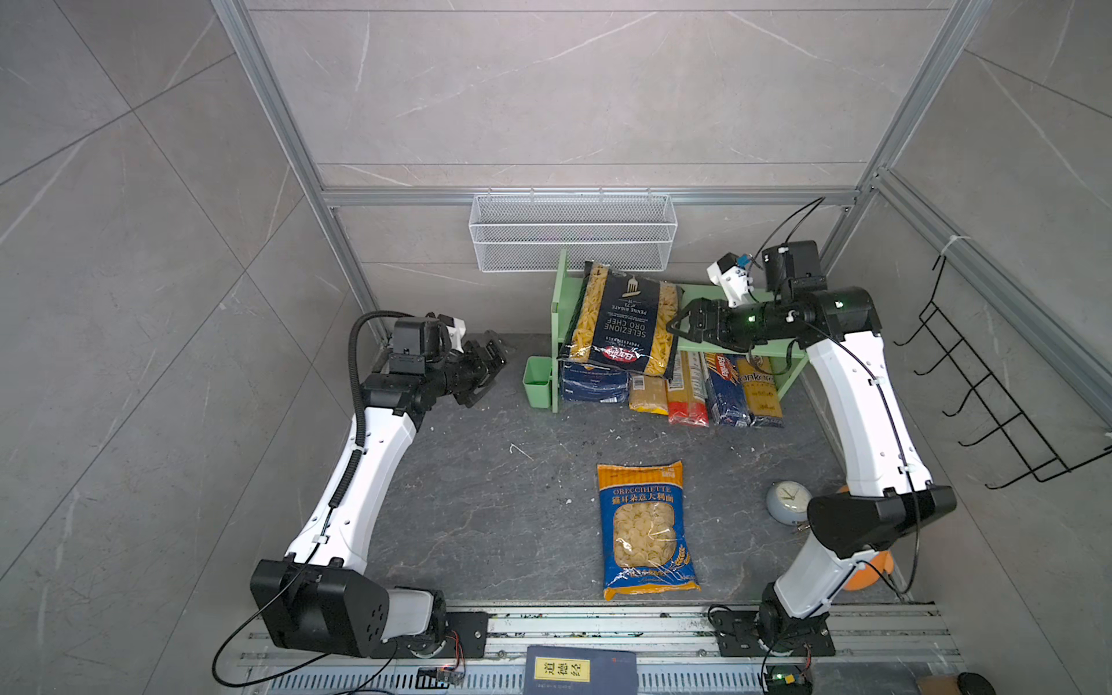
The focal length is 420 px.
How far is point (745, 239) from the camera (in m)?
1.035
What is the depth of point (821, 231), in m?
1.007
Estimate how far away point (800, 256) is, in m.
0.543
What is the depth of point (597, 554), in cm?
84.2
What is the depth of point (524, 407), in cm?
106.7
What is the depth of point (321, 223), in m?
0.957
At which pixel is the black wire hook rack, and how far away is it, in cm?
(932, 317), 78.0 cm
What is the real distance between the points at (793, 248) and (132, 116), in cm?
87.1
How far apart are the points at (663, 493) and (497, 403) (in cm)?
46.1
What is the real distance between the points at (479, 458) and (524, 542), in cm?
22.1
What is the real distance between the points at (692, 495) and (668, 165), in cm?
70.7
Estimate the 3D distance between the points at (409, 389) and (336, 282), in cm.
67.3
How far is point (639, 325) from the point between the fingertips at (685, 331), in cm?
9.0
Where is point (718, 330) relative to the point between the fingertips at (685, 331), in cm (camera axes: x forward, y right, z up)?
-11.0, 1.8, -0.8
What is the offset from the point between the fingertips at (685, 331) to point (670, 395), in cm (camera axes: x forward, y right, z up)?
17.8, 1.9, -12.3
